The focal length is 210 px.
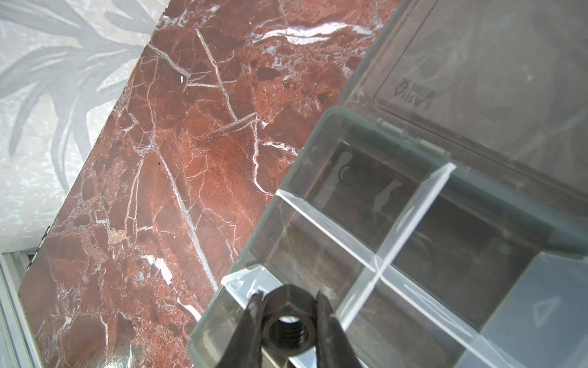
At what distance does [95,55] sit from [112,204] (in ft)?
0.75

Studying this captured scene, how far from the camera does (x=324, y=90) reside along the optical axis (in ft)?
0.63

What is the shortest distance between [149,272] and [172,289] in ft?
0.13

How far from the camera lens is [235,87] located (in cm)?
23.0

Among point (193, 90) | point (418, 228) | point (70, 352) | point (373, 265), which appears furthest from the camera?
point (70, 352)

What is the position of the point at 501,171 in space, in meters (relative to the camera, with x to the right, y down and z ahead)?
(0.144, -0.009, 0.139)

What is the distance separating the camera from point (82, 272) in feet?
0.93

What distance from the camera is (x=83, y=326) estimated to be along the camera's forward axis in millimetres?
270

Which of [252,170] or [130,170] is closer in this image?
[252,170]

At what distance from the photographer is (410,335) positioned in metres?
0.14

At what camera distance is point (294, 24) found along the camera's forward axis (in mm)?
213

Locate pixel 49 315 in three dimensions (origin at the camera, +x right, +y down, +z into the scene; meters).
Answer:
(-0.344, 0.176, 0.299)

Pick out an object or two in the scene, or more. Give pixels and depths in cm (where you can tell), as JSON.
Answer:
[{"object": "grey organizer case", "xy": [321, 127]}, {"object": "dark hex nut", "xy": [289, 330], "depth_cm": 9.2}]

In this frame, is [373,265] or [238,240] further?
[238,240]

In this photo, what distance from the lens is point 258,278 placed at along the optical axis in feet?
0.53

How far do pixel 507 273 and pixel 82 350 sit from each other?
0.45 m

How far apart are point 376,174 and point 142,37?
0.44 m

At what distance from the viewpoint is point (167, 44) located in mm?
280
